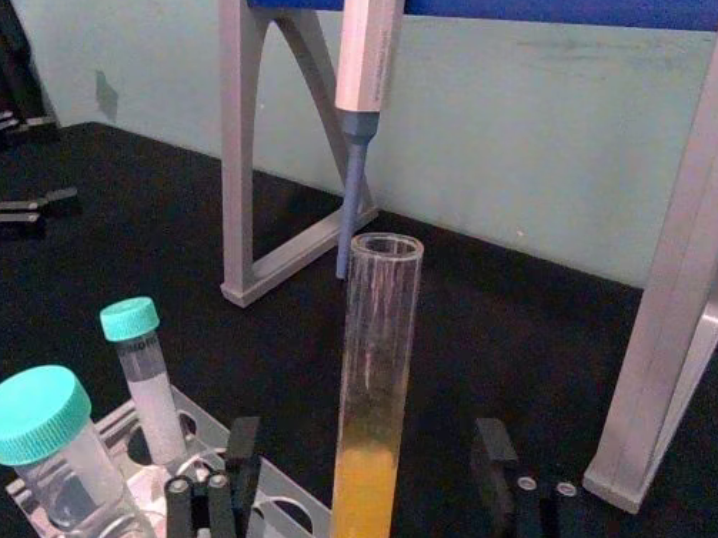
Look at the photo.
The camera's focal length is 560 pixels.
tube pixel = <374, 373>
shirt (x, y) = Not in view.
